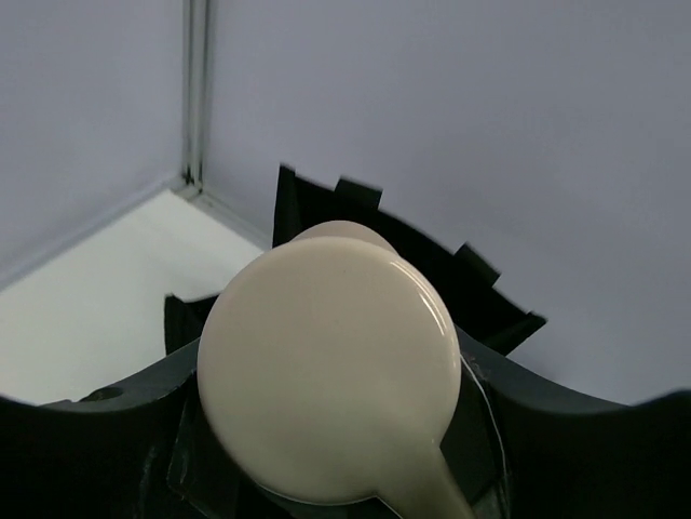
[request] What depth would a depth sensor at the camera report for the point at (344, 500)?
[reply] 7.3cm
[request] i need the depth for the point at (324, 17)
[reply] 51.1cm
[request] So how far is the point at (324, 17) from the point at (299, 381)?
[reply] 54.2cm
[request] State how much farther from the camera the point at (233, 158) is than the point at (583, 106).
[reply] 29.2cm
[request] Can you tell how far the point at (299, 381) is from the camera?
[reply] 7.4cm
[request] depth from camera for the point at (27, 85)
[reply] 43.6cm
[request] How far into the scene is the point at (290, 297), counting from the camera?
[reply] 7.6cm
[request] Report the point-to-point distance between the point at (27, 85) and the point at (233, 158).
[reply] 32.1cm
